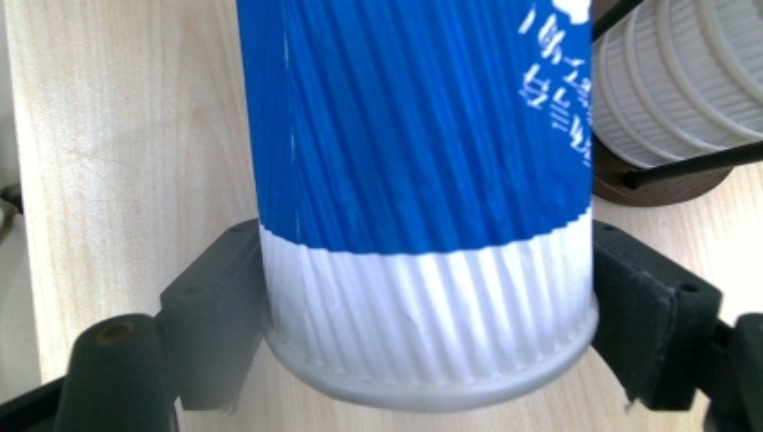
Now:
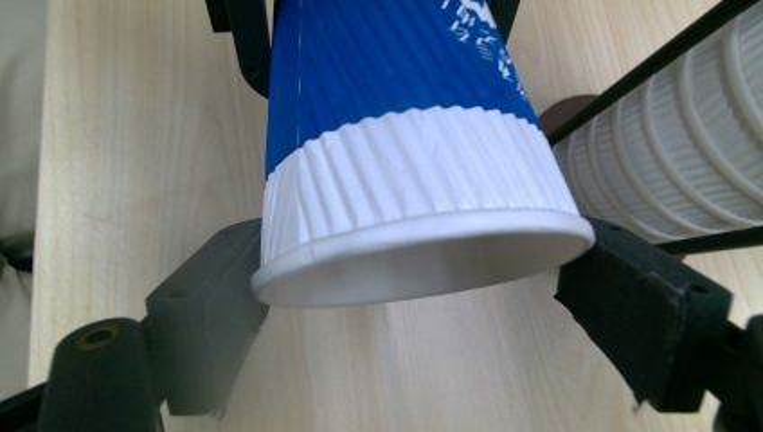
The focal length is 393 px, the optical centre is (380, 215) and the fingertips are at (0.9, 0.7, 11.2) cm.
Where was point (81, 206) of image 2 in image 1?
[64, 141]
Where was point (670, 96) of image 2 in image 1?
out of view
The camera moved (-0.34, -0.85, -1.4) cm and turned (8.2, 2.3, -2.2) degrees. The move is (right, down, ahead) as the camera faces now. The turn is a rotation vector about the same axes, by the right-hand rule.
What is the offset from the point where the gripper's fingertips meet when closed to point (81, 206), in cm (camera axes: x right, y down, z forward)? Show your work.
In image 1: (64, 141)
Lens distortion: small
Corrected for the turn = (64, 141) rotated by (-8.2, -2.3, 2.2) degrees = (46, 184)
Shift in x = 46 - 81 = -35 px
Pixels from centre = 46 - 380 = -334 px
Depth = (focal length × move right - pixels from centre × move ahead) / shift = (393 × (-0.34) - (-334) × (-1.4)) / (-35) = (-133.62 - 467.6) / (-35) = -601.22 / (-35) = 17.2 cm
Right of the camera = (x - centre x) × depth / focal length = (81 - 380) × 17.2 / 393 = -13.1 cm
Down from the camera = (y - centre y) × depth / focal length = (206 - 215) × 17.2 / 393 = -0.4 cm
Offset = (right, down, depth) - fingertips = (-13.1, -0.4, 17.2) - (0.9, 0.7, 11.2) = (-14.0, -1.1, 6.0) cm
Would the fingertips close on that exact spot? no
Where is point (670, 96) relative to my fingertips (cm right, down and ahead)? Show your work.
In image 1: out of view, so can't triangulate
Depth ≈ 13.5 cm
Right of the camera = (x - centre x) × depth / focal length = (670 - 380) × 13.5 / 393 = 10.0 cm
Down from the camera = (y - centre y) × depth / focal length = (96 - 215) × 13.5 / 393 = -4.1 cm
Offset = (right, down, depth) - fingertips = (10.0, -4.1, 13.5) - (0.9, 0.7, 11.2) = (9.1, -4.8, 2.3) cm
Would the fingertips close on that exact spot? no
